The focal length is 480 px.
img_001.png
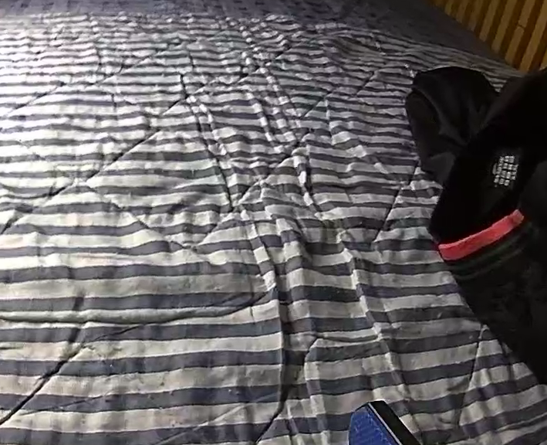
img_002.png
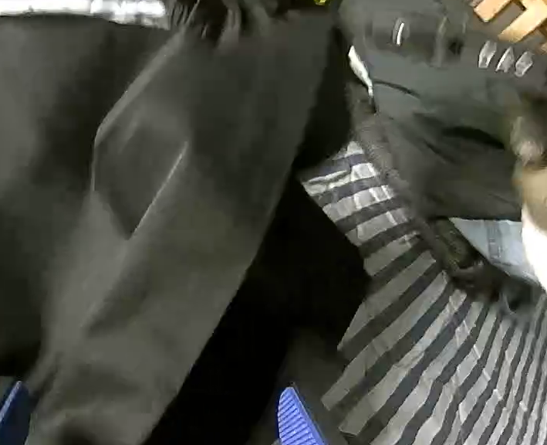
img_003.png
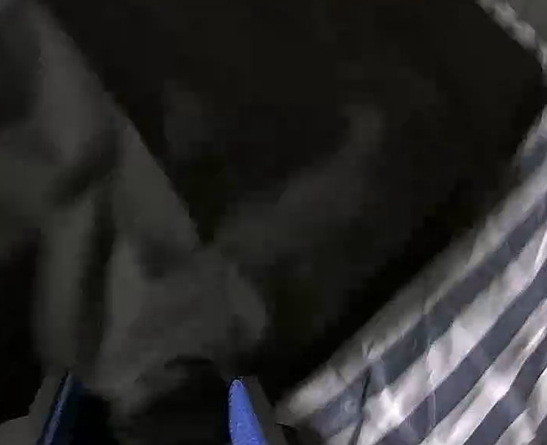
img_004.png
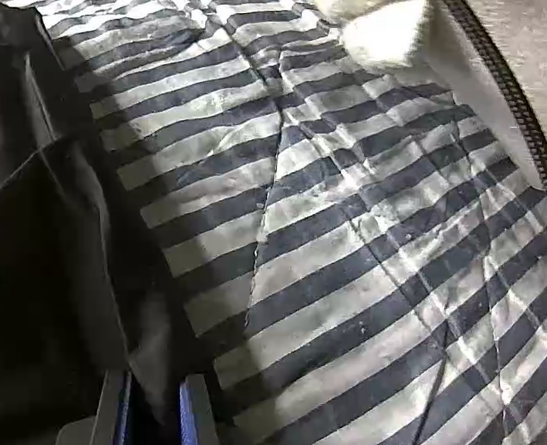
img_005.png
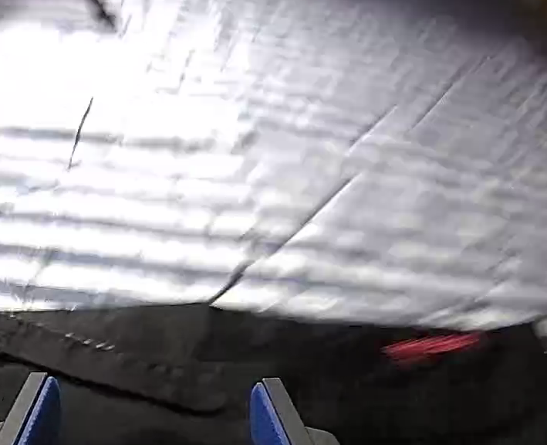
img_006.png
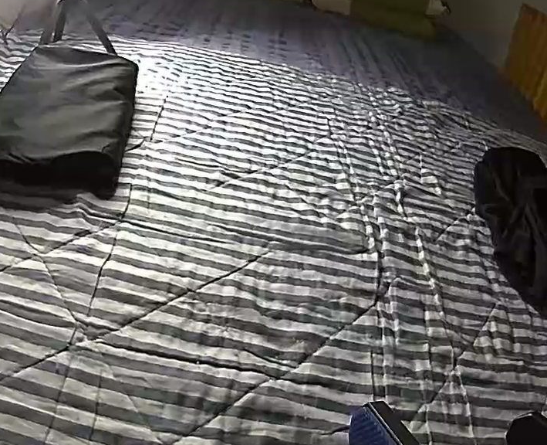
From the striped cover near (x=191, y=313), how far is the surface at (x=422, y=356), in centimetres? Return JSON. {"result_cm": 23}
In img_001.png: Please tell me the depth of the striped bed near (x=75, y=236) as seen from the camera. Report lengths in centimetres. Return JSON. {"result_cm": 30}
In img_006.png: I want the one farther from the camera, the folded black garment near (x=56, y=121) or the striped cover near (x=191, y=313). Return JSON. {"result": "folded black garment"}
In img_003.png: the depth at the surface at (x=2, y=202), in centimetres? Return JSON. {"result_cm": 13}
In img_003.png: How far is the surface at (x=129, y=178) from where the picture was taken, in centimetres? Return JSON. {"result_cm": 14}
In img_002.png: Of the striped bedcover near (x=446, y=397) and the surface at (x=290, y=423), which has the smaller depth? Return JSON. {"result": "surface at (x=290, y=423)"}
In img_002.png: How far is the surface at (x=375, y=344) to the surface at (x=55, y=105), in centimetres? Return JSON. {"result_cm": 21}
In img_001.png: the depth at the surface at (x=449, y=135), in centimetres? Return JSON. {"result_cm": 47}
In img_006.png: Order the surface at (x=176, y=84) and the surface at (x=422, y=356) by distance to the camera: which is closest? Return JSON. {"result": "surface at (x=422, y=356)"}
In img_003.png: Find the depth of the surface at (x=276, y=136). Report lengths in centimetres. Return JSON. {"result_cm": 17}
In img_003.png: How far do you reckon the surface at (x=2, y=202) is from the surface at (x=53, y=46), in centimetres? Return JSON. {"result_cm": 6}
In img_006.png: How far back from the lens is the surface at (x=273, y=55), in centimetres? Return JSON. {"result_cm": 104}
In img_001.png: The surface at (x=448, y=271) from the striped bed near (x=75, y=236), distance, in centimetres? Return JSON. {"result_cm": 28}
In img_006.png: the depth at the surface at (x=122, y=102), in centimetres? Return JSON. {"result_cm": 59}
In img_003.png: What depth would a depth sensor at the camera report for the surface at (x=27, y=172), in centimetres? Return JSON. {"result_cm": 14}
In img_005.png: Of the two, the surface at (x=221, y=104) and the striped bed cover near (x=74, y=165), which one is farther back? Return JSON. {"result": "surface at (x=221, y=104)"}
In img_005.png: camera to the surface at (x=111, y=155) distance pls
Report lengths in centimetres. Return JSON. {"result_cm": 22}
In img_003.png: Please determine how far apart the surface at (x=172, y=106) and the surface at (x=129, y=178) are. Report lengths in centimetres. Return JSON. {"result_cm": 3}
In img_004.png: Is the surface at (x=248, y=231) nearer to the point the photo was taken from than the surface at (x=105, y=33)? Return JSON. {"result": true}
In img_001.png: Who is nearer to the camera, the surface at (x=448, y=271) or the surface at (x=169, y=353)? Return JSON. {"result": "surface at (x=169, y=353)"}
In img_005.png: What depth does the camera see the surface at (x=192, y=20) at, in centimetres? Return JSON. {"result_cm": 35}
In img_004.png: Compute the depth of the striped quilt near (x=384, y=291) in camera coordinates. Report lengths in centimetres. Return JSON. {"result_cm": 14}
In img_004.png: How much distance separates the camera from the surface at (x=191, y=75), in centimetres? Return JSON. {"result_cm": 19}
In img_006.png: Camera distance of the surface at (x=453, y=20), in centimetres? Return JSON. {"result_cm": 171}
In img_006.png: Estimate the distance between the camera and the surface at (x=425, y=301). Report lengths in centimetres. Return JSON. {"result_cm": 50}
